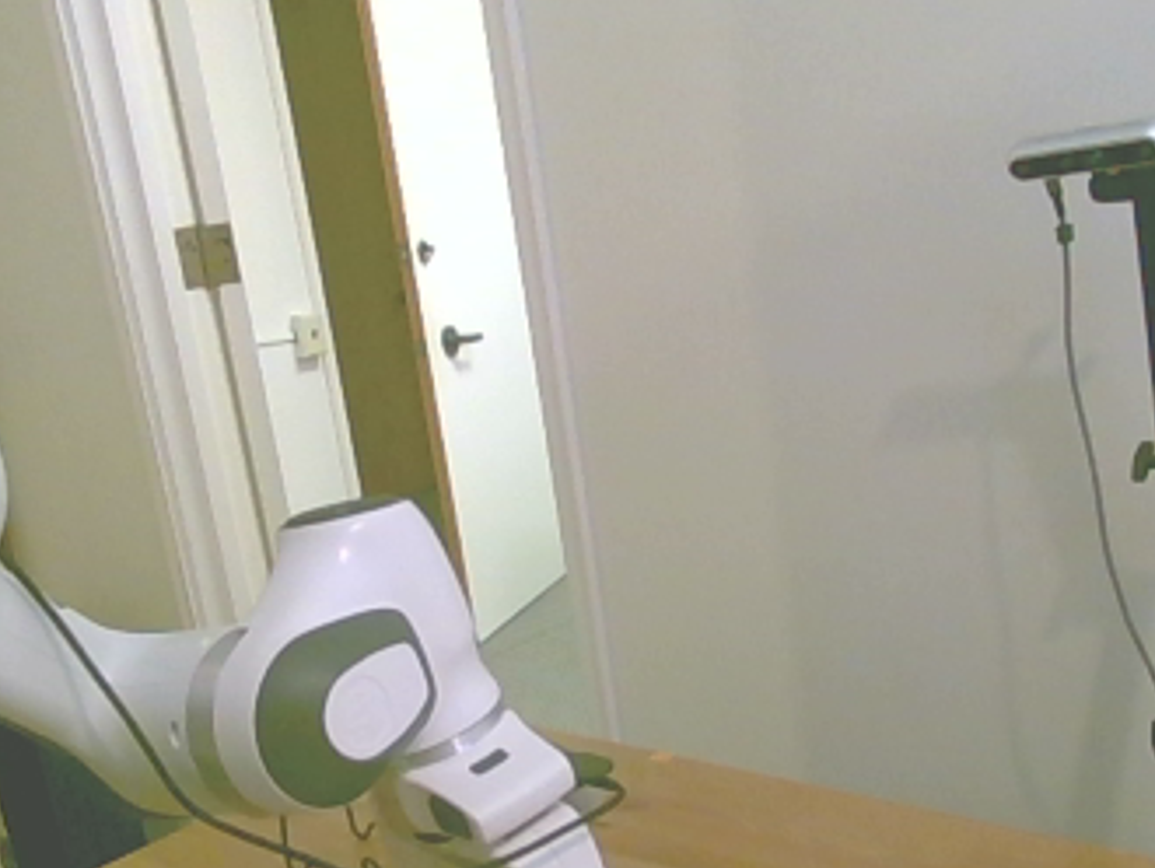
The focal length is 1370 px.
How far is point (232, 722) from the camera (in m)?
0.632
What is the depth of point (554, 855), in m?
0.705
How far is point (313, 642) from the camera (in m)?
0.644
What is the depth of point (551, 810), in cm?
71.3
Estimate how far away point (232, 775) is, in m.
0.640
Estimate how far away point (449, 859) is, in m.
0.783
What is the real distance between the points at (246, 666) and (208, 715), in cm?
3.0
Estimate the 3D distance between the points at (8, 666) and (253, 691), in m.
0.114
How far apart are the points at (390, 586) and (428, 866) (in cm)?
20.5
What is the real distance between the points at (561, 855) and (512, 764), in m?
0.054
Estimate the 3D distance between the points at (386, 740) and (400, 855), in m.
0.210
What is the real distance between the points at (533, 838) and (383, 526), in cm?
17.7
